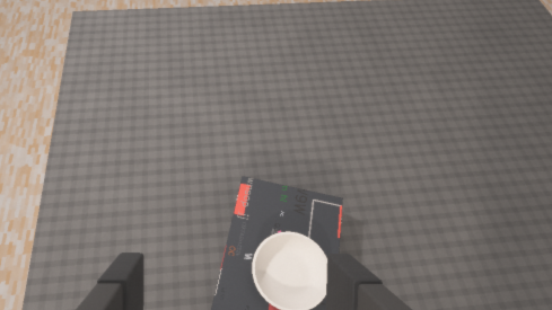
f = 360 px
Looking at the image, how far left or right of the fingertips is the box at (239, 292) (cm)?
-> right 2.0cm
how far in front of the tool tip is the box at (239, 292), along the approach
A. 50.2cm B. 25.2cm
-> B.
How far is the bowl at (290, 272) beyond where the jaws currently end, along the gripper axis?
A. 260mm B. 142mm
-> A.
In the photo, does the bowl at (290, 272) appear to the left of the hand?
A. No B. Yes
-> A.
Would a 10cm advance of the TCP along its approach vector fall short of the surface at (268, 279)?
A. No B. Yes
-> B.
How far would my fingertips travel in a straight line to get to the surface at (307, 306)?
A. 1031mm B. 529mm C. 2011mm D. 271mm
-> D.
